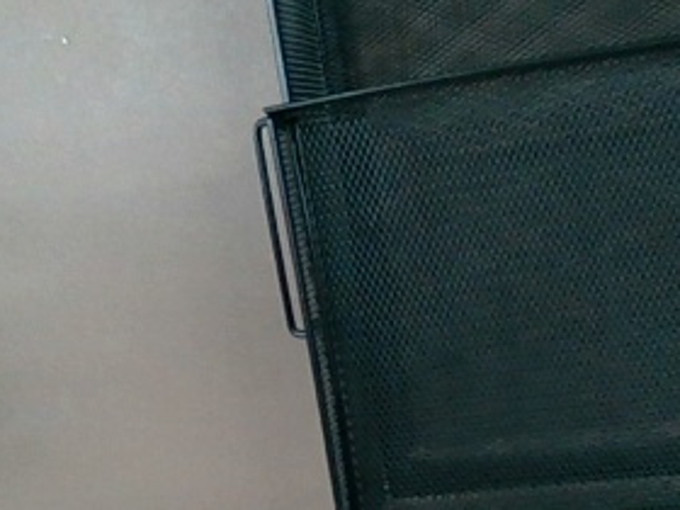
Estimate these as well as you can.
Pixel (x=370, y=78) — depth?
That's 0.515 meters.
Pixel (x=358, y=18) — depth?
That's 0.512 meters.
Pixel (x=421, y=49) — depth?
That's 0.508 meters.
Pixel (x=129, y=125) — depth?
That's 0.547 meters.
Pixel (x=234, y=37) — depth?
That's 0.529 meters.
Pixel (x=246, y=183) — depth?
That's 0.537 meters.
